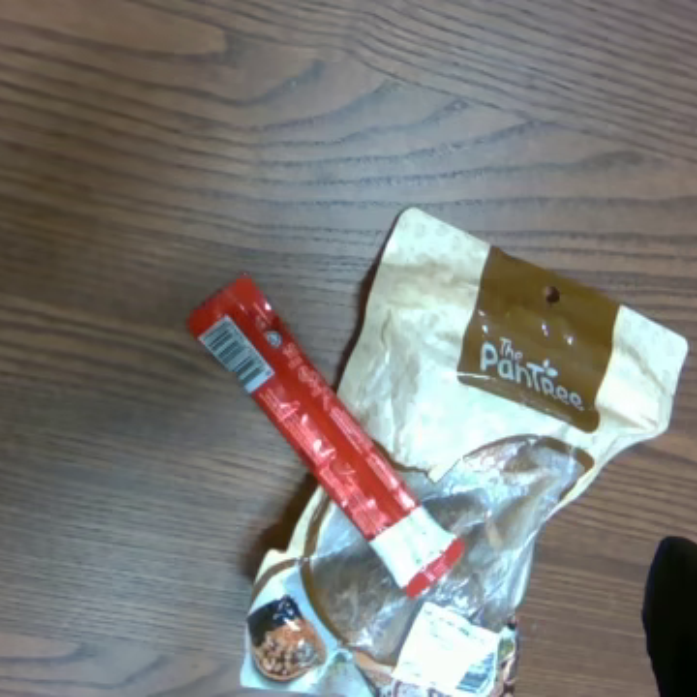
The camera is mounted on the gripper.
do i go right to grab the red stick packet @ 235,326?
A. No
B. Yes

A. No

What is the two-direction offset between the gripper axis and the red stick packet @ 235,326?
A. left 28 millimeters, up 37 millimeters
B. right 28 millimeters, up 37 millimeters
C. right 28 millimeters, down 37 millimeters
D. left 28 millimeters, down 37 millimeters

D. left 28 millimeters, down 37 millimeters

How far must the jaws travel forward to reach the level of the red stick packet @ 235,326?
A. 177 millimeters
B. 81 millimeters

A. 177 millimeters

